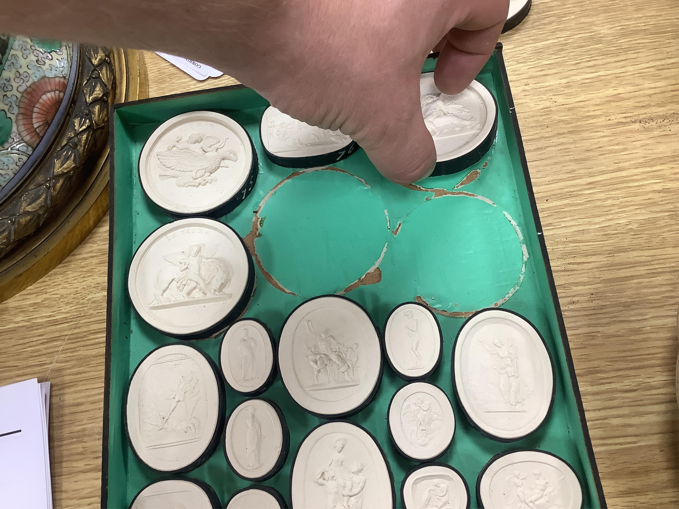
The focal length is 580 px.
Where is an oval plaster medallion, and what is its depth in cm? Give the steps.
Pixel: (174, 408)
Edge pixels: (170, 471), (179, 343)
Apparent size = √((179 - 170)² + (471 - 343)²) = 128 px
True size ≈ 5.9 cm
Depth = focal length × true size / apparent size = 580 × 5.9 / 128 = 26.7 cm
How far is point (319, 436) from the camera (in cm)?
25.6
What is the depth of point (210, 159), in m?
0.308
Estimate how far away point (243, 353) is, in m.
0.271
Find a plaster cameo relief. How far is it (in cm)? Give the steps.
Pixel: (502, 373)
Edge pixels: (487, 311), (519, 437)
Apparent size = √((519 - 487)² + (437 - 311)²) = 130 px
True size ≈ 5.7 cm
Depth = focal length × true size / apparent size = 580 × 5.7 / 130 = 25.4 cm
